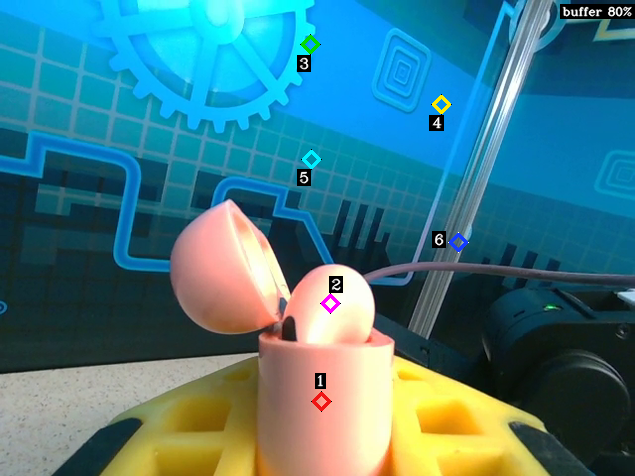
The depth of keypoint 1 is 51 mm.
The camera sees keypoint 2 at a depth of 61 mm.
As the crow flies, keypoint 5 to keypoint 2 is 580 mm.
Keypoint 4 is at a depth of 747 mm.
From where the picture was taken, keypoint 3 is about 562 mm away.
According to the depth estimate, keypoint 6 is 855 mm from the camera.
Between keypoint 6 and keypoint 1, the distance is 862 mm.
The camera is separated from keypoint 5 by 624 mm.
